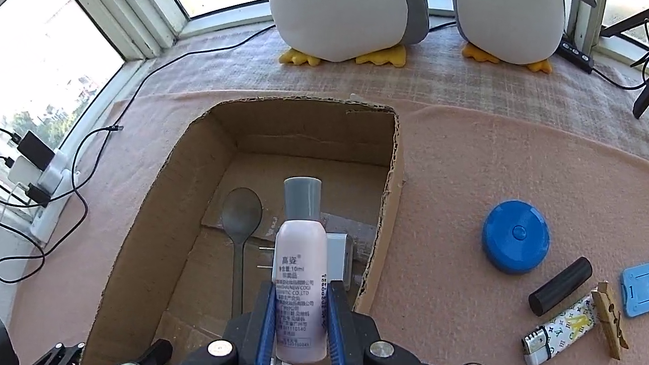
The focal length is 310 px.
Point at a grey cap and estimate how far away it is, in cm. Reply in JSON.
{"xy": [303, 199], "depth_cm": 12.7}
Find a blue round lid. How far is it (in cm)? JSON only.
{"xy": [516, 236], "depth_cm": 16.2}
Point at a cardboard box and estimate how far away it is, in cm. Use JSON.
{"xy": [140, 244], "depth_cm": 21.2}
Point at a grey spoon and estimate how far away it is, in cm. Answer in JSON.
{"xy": [242, 224], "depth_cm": 23.0}
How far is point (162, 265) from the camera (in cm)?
23.0
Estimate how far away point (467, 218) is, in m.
0.193
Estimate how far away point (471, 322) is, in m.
0.162
